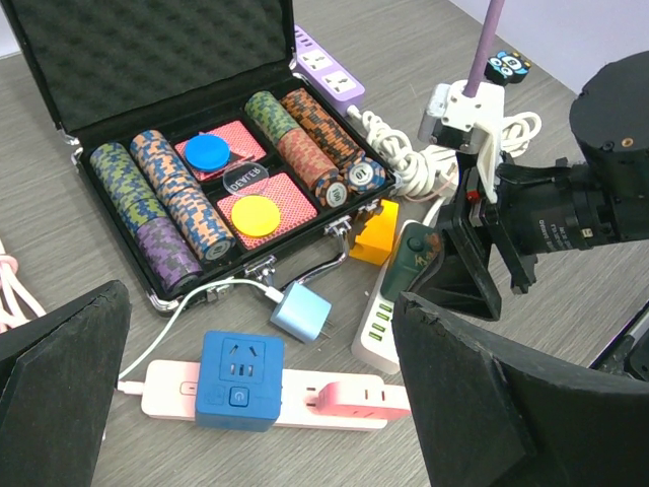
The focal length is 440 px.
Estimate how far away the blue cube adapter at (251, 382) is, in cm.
30.7
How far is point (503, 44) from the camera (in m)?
0.723
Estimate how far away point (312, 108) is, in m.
0.522
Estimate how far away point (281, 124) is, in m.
0.498
